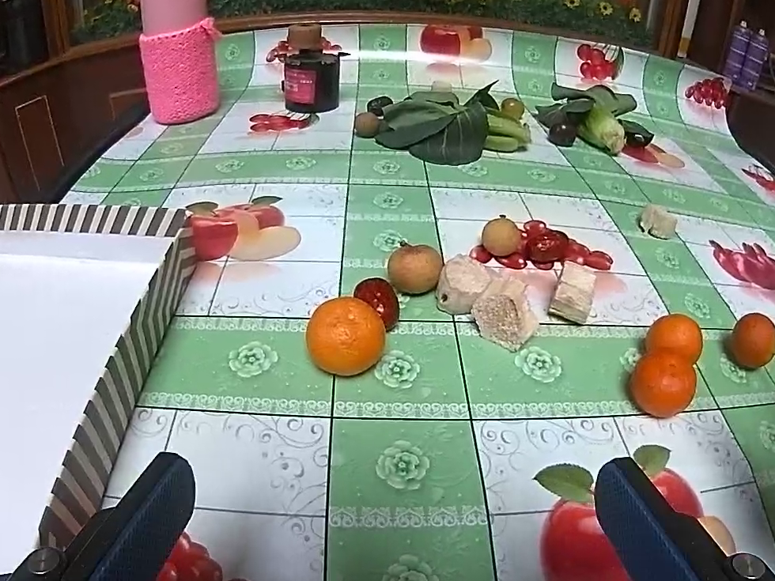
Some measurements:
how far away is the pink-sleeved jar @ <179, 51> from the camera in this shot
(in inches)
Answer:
approximately 15 in
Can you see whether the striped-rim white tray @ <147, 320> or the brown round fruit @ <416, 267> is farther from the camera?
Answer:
the brown round fruit
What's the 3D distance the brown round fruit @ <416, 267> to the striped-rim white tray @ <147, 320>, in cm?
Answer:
approximately 13 cm
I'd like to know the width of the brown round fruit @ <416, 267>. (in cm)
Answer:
approximately 3 cm
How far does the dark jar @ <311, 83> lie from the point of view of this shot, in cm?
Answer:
approximately 43 cm
